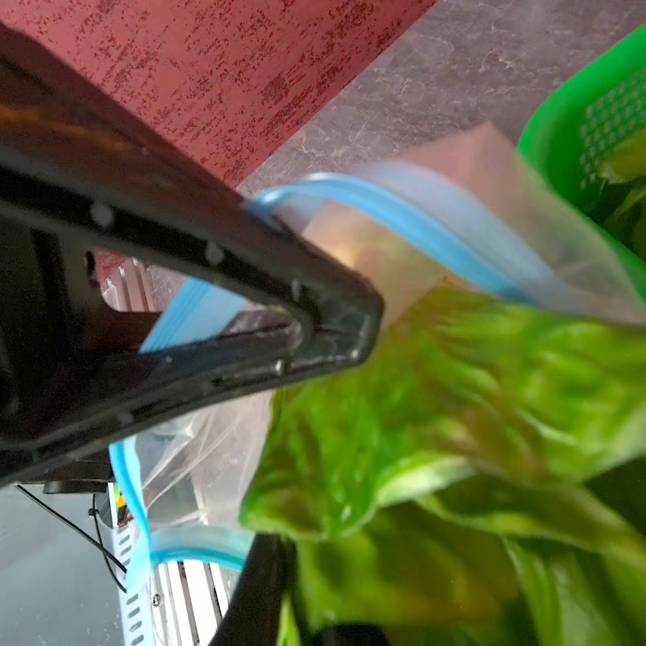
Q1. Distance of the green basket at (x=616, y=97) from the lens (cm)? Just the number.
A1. 24.3

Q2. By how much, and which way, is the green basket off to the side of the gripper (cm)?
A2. 21.6 to the right

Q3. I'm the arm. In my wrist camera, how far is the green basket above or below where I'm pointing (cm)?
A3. 10.2 up

